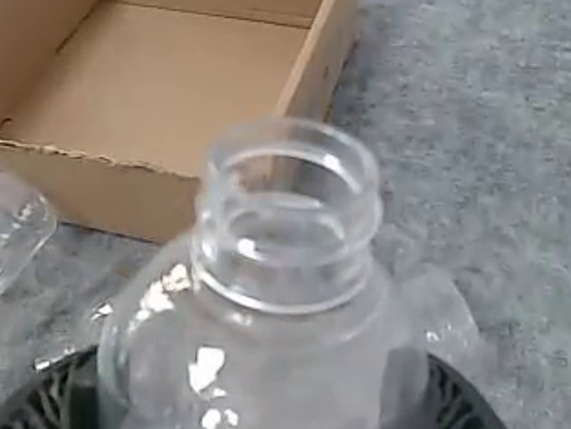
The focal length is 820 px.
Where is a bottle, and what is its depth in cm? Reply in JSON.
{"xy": [258, 371], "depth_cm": 11.2}
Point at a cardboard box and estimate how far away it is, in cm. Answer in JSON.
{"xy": [134, 41], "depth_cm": 43.5}
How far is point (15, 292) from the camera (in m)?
0.332
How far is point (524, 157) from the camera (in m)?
0.361
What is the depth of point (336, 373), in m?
0.112
